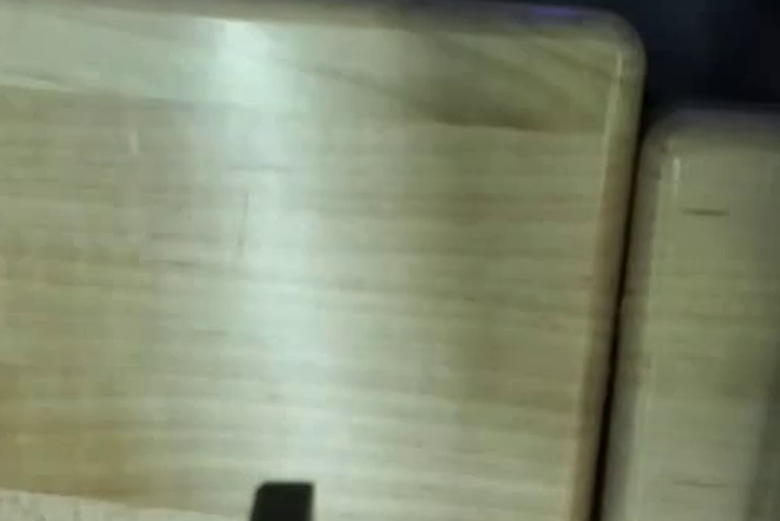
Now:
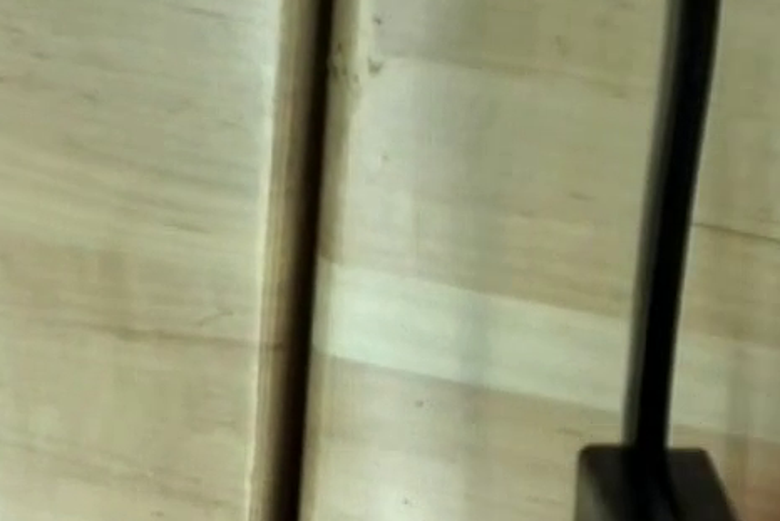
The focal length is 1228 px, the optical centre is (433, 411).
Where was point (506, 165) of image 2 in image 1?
out of view
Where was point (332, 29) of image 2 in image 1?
out of view
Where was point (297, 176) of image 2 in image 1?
out of view
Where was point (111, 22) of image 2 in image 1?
out of view
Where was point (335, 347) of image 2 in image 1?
out of view
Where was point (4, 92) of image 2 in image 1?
out of view
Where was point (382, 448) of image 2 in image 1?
out of view
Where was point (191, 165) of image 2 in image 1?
out of view
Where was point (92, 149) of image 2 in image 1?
out of view
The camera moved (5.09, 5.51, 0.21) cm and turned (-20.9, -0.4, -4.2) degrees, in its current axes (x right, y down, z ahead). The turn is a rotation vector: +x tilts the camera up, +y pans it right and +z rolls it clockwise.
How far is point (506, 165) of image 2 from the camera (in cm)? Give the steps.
Same point in image 1: out of view, so can't triangulate
Estimated depth ≈ 26.4 cm
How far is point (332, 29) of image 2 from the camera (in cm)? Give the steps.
Same point in image 1: out of view, so can't triangulate
Estimated depth ≈ 26.0 cm
